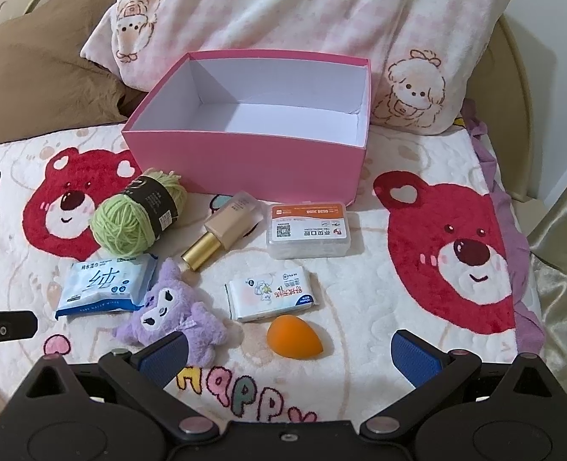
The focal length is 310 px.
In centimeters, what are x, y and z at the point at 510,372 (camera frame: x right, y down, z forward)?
(6.3, 3.7, 6.4)

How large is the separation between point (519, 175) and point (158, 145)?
2.629 ft

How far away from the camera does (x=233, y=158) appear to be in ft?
1.11

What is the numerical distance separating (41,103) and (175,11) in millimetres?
359

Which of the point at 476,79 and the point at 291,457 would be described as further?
the point at 476,79

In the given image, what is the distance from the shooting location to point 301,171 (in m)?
0.34

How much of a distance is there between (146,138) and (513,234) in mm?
478

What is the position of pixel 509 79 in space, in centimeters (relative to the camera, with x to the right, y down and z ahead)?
(45.7, -32.6, 47.5)

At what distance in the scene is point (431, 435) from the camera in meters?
0.05

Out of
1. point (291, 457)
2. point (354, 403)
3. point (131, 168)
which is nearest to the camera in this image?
point (291, 457)

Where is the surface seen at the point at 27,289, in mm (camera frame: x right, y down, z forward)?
(-350, 70, 322)

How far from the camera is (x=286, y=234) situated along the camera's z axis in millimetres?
335

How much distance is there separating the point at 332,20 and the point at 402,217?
1.002ft

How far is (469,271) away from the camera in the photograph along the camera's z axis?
32.3 cm

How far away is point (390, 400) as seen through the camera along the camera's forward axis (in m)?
0.25

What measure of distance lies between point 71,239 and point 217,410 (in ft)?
1.01

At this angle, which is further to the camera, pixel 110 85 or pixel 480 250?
pixel 110 85

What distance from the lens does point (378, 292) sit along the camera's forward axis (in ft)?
1.05

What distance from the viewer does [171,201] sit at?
1.160 feet

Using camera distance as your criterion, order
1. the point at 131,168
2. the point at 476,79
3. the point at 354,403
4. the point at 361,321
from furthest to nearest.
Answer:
the point at 476,79 → the point at 131,168 → the point at 361,321 → the point at 354,403

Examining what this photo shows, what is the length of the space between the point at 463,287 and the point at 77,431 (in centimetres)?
36.5

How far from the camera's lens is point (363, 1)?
35.9 cm
